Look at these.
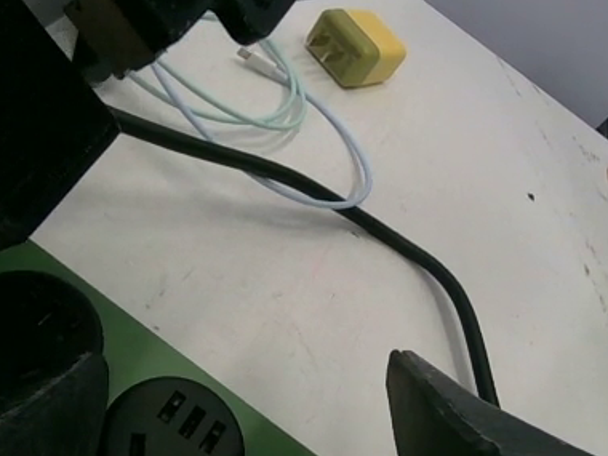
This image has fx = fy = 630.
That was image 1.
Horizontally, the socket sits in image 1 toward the left.
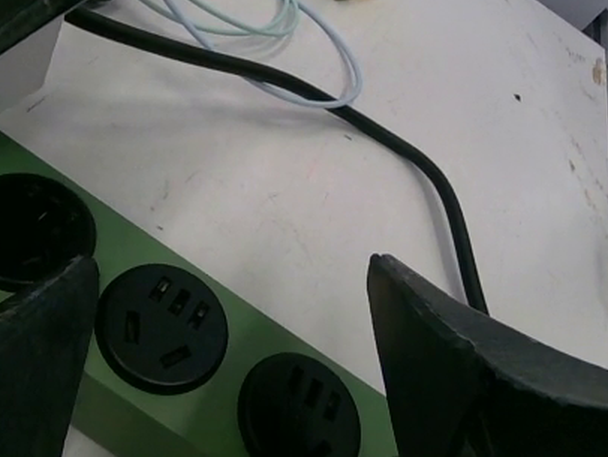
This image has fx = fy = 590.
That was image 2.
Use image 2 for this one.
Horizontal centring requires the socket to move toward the right.
